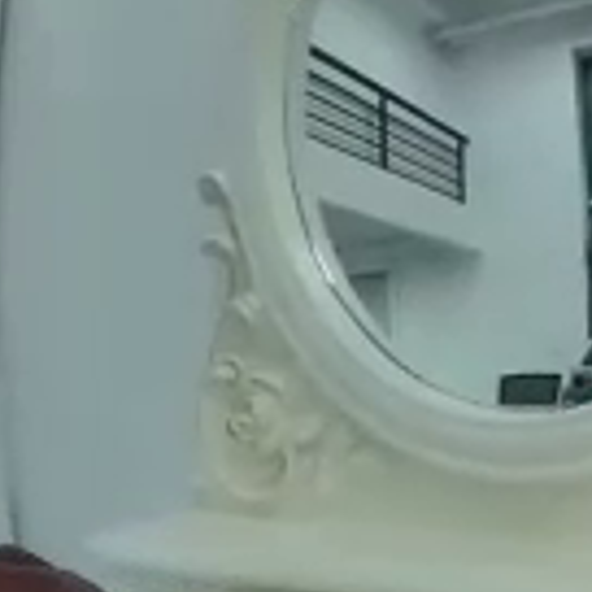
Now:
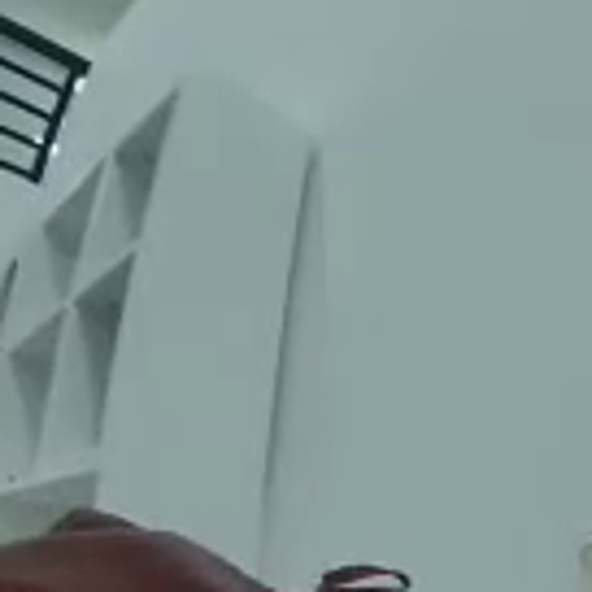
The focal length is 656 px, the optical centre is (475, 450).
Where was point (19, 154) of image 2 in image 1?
out of view
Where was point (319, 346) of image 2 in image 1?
[28, 64]
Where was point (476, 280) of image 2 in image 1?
out of view
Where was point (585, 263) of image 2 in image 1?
out of view
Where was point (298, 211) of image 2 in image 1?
out of view
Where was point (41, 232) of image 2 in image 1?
out of view
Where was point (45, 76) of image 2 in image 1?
out of view
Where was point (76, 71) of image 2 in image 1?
out of view
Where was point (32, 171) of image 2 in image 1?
out of view
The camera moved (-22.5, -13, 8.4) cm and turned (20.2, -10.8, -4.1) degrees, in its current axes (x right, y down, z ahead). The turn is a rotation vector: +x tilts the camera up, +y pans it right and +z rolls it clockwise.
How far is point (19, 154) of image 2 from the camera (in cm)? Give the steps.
Match in image 1: out of view, so can't triangulate
Depth by eye ≈ 283.1 cm
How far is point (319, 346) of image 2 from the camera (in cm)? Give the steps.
Match in image 1: (28, 64)
Lens distortion: too large to triangulate
Depth by eye ≈ 95.7 cm
